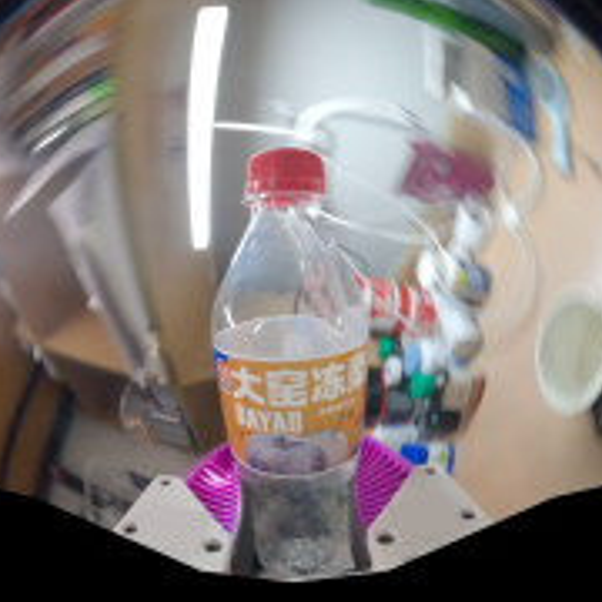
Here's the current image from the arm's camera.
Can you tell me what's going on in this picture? A gripper with purple ribbed fingers holds a clear plastic bottle with a red cap and an orange label, in front of a blurry, cluttered room with assorted containers, white cables and a bright strip of light.
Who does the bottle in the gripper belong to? The photo can't show who owns the bottle.
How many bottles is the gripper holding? The gripper is holding one bottle.
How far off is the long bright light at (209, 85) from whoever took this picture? It's 25.2 cm away.
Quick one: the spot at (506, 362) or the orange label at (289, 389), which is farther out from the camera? Farther: the spot at (506, 362)
